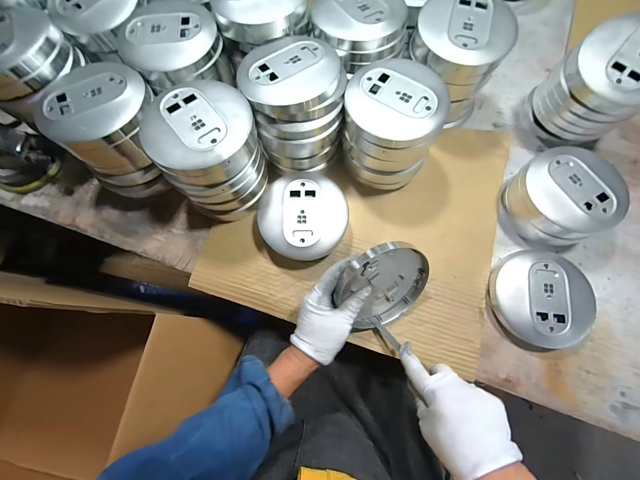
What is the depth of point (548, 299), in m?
0.386
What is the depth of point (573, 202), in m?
0.382
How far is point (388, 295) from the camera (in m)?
0.367
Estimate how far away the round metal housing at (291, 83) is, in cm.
37.6
